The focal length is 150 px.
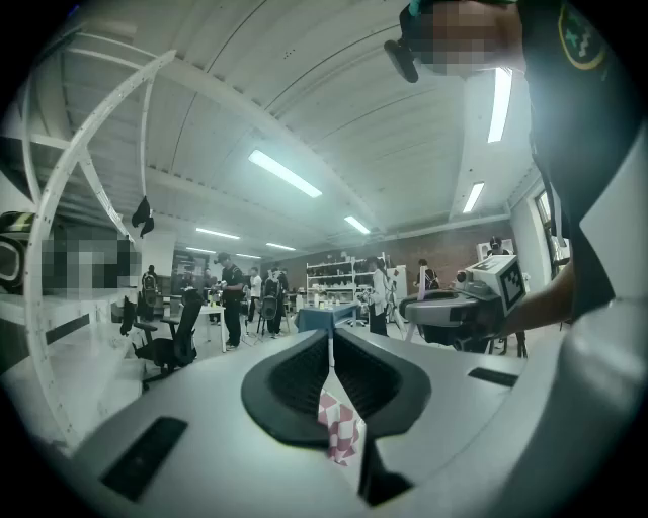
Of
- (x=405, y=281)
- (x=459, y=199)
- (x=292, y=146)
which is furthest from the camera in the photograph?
(x=405, y=281)

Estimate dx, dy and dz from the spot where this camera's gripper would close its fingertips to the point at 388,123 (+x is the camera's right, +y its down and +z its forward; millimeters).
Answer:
(714, -1638, 1286)

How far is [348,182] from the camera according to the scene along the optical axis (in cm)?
256.4

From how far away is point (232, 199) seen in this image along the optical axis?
2.72 m

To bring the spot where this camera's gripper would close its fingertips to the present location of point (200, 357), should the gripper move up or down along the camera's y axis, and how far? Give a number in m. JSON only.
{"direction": "down", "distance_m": 1.438}

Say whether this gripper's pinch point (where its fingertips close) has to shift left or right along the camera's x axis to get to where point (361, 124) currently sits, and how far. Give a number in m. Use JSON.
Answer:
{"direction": "right", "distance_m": 0.402}

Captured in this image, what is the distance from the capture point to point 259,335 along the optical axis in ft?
9.66

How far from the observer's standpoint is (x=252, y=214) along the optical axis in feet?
10.71

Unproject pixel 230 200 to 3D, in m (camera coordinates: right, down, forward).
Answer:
(-1.954, -1.152, 2.694)

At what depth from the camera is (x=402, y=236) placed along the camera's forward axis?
174.82 inches

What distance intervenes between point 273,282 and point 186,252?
4790 mm

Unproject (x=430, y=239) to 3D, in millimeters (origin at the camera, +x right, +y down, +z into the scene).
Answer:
(3098, -552, 4062)

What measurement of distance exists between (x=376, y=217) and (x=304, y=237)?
257.7 centimetres

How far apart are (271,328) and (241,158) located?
325.0 cm

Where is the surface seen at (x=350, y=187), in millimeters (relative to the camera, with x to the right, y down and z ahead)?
(444, -1316, 2707)

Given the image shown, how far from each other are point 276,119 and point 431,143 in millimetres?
2002

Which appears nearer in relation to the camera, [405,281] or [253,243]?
[405,281]

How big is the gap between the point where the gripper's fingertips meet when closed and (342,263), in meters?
5.03

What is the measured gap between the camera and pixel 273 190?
270.8 cm

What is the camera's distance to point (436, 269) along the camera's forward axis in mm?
3858

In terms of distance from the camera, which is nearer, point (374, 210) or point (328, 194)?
point (328, 194)

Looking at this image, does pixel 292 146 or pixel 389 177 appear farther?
pixel 389 177

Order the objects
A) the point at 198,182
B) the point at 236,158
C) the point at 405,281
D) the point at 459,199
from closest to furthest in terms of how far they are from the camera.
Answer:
the point at 236,158 < the point at 198,182 < the point at 459,199 < the point at 405,281

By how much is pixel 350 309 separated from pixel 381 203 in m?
2.38

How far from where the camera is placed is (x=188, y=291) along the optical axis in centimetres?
117.0

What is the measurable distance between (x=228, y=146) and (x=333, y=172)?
1572 millimetres

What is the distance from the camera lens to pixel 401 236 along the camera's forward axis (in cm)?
445.3
